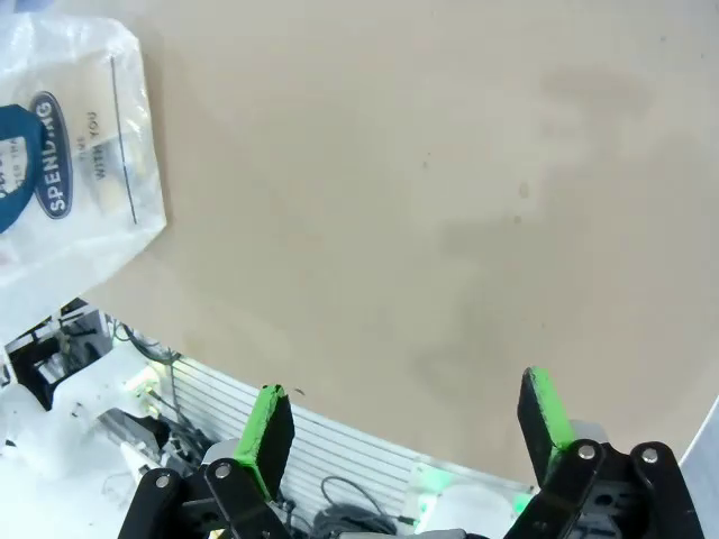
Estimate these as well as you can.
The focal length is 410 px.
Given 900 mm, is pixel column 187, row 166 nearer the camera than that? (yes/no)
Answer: Yes.
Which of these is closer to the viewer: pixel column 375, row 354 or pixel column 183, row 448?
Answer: Should be pixel column 375, row 354.
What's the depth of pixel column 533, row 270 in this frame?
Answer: Around 304 mm.
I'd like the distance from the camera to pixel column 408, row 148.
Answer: 308 mm from the camera.
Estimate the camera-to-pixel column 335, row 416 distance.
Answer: Close to 452 mm.
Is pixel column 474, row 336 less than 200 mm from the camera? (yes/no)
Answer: No.
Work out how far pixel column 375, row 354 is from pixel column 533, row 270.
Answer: The distance is about 173 mm.
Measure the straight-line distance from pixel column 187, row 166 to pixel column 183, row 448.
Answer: 794 mm or so.
